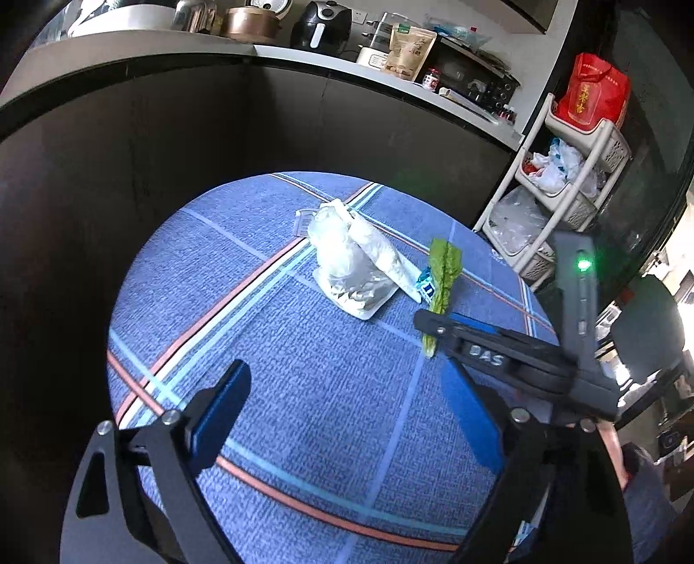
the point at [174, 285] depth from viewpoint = 19.4 cm
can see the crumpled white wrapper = yes
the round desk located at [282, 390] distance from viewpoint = 17.1 cm
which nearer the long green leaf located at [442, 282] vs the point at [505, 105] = the long green leaf located at [442, 282]
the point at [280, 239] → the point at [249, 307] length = 9.8 cm
